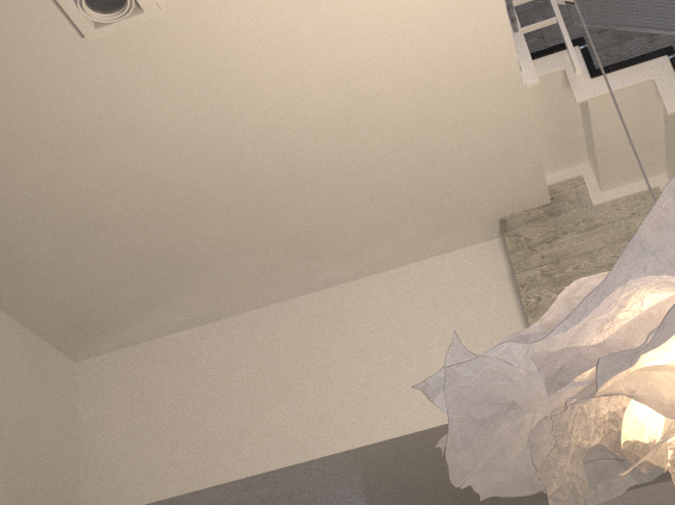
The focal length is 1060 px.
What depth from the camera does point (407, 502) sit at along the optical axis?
559 centimetres

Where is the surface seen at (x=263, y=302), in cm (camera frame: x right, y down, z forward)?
(-36, 24, 516)

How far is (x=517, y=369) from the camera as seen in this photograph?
174cm

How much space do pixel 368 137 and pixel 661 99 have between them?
3.64ft

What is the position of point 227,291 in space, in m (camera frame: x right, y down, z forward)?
(-0.52, 0.19, 5.01)

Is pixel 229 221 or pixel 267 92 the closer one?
pixel 267 92

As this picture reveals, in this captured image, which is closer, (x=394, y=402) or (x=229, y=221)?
(x=229, y=221)

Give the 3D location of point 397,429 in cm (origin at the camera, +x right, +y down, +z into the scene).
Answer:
(27, 79, 472)

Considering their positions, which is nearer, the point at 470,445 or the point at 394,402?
the point at 470,445

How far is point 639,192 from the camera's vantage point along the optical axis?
4692mm

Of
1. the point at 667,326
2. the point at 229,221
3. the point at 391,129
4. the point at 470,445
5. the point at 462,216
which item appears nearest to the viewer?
the point at 667,326

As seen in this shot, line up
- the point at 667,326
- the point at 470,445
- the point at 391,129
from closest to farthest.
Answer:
the point at 667,326 → the point at 470,445 → the point at 391,129

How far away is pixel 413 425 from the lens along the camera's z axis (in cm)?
471

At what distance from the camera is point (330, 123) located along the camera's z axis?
4017 millimetres

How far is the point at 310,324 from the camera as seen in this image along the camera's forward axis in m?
5.09

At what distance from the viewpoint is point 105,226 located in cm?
436

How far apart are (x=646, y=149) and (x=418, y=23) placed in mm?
1402

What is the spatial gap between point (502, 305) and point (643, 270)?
3.21 metres

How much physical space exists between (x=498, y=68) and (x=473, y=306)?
1.35 metres

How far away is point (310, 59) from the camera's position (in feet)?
12.1

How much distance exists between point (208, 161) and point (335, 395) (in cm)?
137

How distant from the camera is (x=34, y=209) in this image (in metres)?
4.17

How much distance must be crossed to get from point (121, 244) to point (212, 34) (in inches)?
51.9
